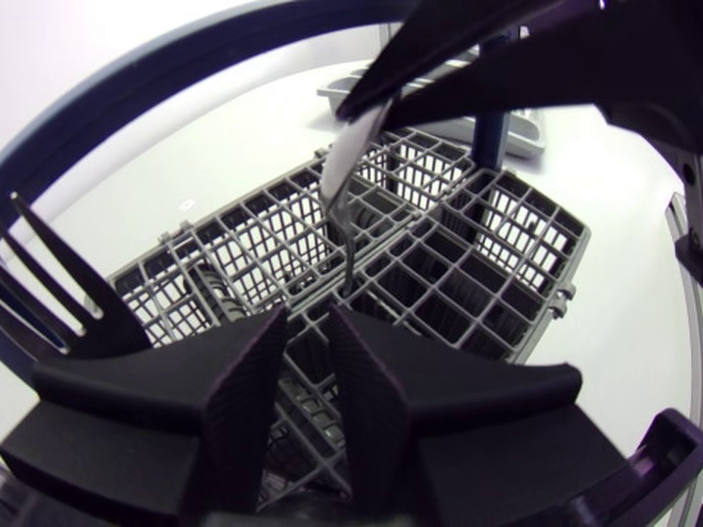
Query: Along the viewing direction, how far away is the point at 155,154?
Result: ~50.4 cm
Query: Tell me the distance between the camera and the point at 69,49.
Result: ~31.3 cm
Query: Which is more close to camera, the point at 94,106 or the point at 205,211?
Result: The point at 94,106
